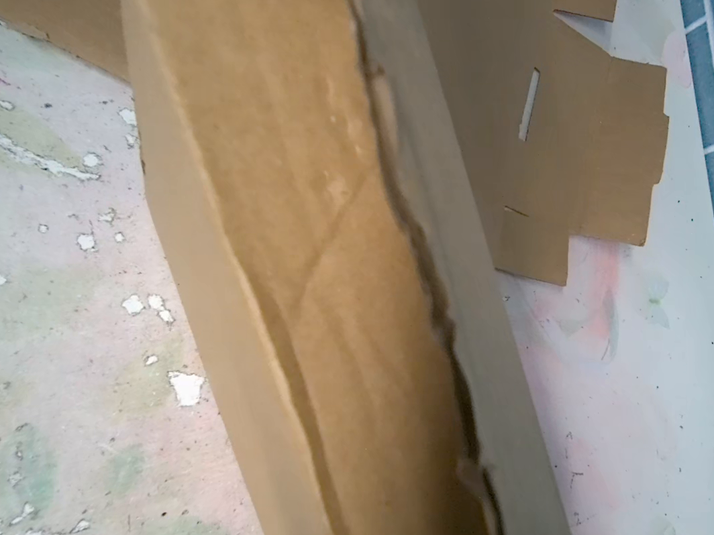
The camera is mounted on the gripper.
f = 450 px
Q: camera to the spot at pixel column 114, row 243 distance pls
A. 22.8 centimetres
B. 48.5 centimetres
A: A.
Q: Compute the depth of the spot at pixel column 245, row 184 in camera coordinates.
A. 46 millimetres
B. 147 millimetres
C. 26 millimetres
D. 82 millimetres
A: D.
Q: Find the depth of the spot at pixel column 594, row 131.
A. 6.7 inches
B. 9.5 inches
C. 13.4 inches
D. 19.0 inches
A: C.
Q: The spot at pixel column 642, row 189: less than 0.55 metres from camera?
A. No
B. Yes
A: B.
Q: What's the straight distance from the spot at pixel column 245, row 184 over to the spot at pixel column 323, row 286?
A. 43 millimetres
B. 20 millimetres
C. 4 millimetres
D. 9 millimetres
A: B.
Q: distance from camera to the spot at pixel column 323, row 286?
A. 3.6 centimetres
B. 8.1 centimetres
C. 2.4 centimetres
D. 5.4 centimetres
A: B.
